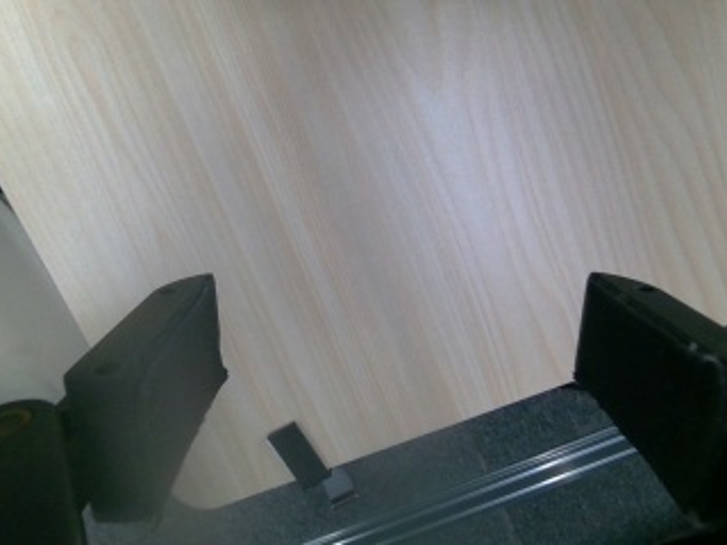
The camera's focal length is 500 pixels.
Give the 3D distance separating the surface at x=316, y=260 and the metal rail near x=510, y=478.
40.0in

Find the distance between the metal rail near x=510, y=478 and the camera.
43.7in

Measure the surface at x=28, y=55 to the surface at x=64, y=153, straight line.
2.0in

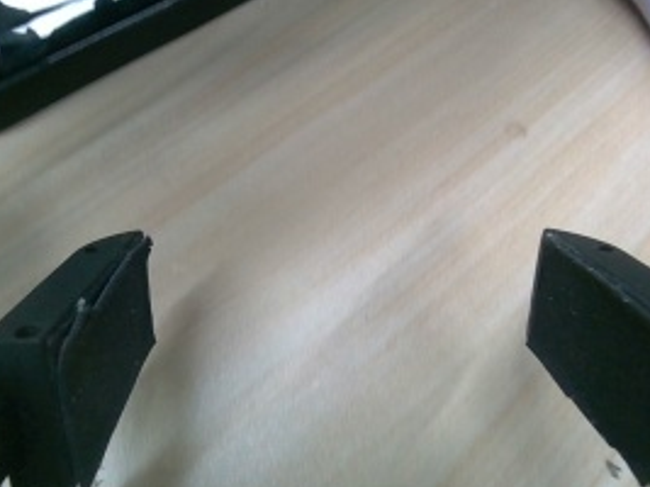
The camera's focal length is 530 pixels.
Give the 3D distance separating the surface at x=583, y=164 and the surface at x=115, y=271.
5.0in

Find the distance between the surface at x=380, y=461 and the camera.
4.3in

Measure the surface at x=561, y=191 to the surface at x=351, y=410, straight line.
3.2in

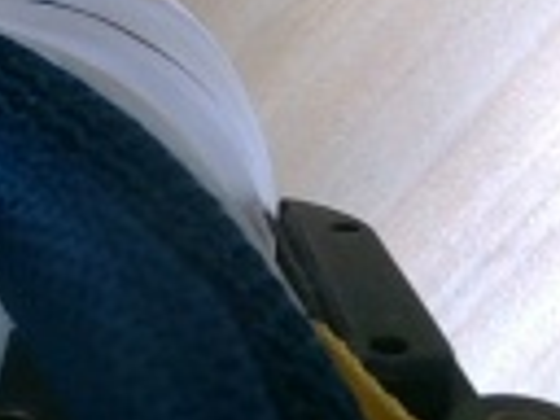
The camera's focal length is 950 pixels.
Give the 3D distance separating the surface at x=527, y=45 and the surface at x=439, y=102.
0.7in

Find the distance between the surface at x=527, y=45 and the camera.
7.3in

Measure the surface at x=439, y=238 to the surface at x=216, y=269, straight line.
4.8in

